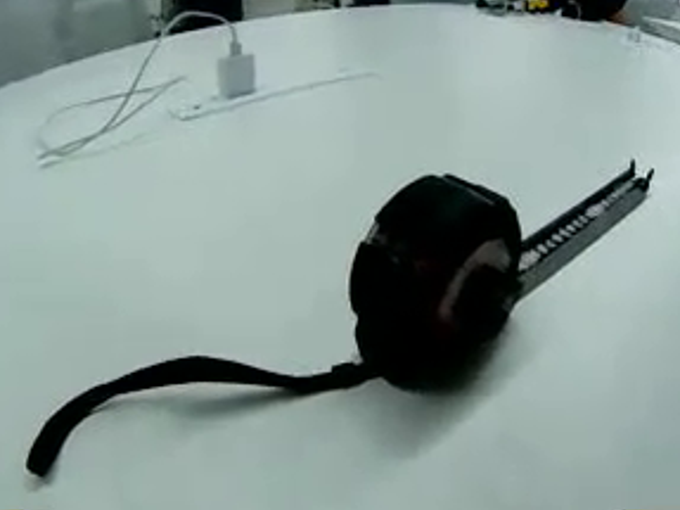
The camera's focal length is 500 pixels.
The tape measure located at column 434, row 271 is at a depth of 19 cm.
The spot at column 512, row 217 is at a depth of 21 cm.
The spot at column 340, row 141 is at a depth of 48 cm.
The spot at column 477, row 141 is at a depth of 49 cm.
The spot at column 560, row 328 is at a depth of 27 cm.
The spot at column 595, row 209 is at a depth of 35 cm.
